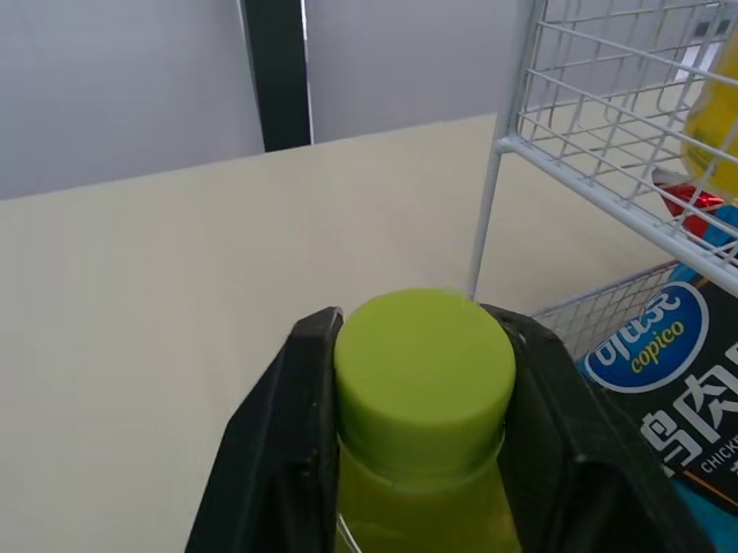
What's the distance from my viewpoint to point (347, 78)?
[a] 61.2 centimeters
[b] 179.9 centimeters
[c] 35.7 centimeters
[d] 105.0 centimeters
[a] 61.2 centimeters
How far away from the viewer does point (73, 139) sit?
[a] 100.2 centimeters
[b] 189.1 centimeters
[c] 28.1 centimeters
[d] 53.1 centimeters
[d] 53.1 centimeters
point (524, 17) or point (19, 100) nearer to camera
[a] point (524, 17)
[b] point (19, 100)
[a] point (524, 17)
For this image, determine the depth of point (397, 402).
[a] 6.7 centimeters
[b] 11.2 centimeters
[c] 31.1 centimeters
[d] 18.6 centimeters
[a] 6.7 centimeters
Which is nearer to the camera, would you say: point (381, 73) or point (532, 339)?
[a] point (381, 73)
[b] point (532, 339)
[b] point (532, 339)
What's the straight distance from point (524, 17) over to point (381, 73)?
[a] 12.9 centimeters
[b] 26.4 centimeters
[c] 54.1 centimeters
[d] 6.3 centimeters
[c] 54.1 centimeters
